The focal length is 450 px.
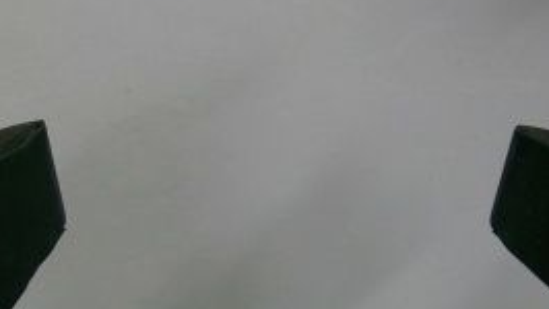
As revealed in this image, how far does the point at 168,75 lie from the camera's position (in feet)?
0.643

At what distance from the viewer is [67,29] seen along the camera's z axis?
206 millimetres

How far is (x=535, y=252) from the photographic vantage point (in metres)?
0.082

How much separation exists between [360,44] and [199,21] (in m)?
0.076

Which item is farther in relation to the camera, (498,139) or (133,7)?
(133,7)

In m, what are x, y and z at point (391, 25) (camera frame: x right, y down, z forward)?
(0.055, -0.061, 0.221)

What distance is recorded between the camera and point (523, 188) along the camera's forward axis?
0.274 feet

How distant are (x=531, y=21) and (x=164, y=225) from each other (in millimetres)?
202

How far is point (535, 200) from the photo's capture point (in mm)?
81

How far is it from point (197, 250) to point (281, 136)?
2.28 inches

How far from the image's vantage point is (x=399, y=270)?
159 mm

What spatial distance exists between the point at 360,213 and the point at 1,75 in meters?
0.162

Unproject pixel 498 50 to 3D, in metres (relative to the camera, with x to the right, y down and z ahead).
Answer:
(0.104, -0.049, 0.218)

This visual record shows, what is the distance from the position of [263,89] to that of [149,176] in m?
0.062

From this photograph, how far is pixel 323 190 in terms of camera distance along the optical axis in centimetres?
17.3

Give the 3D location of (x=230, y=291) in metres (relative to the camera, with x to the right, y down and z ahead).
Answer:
(-0.015, 0.047, 0.150)

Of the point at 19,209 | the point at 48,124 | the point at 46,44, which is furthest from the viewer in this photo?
the point at 46,44

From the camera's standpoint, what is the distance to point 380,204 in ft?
0.563

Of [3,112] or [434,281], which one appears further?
[3,112]

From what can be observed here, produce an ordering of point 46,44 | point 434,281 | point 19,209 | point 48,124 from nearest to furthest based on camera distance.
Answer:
point 19,209, point 434,281, point 48,124, point 46,44

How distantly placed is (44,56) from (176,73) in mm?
60

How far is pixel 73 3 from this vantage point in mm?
214

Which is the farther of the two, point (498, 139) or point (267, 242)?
point (498, 139)
